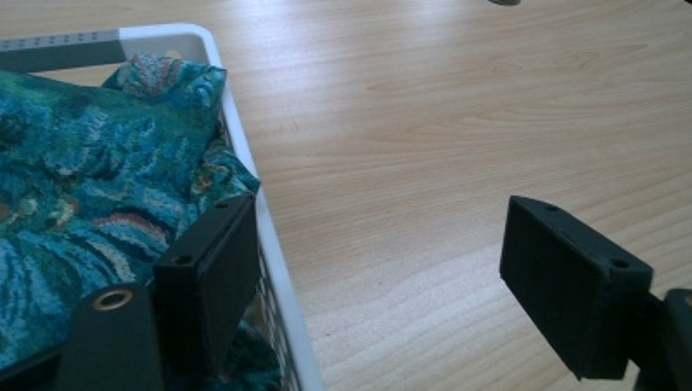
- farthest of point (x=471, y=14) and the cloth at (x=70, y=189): point (x=471, y=14)
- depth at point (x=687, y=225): 247 mm
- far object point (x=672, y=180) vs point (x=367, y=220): point (x=672, y=180)
